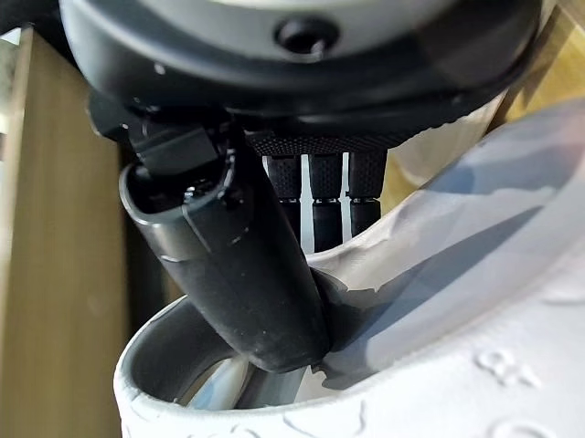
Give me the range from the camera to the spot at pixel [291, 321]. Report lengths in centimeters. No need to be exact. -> The camera sees the spot at pixel [291, 321] at a depth of 7cm.
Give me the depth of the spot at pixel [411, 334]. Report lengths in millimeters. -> From where the picture was taken, the spot at pixel [411, 334] is about 86mm away.
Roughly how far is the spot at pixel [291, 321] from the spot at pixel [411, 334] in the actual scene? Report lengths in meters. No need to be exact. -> The distance of the spot at pixel [291, 321] from the spot at pixel [411, 334] is about 0.04m.
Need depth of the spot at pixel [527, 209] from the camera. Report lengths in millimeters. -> Along the camera's viewing axis, the spot at pixel [527, 209] is 99mm out.
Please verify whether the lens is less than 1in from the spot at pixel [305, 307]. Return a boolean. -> False
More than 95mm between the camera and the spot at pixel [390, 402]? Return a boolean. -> False
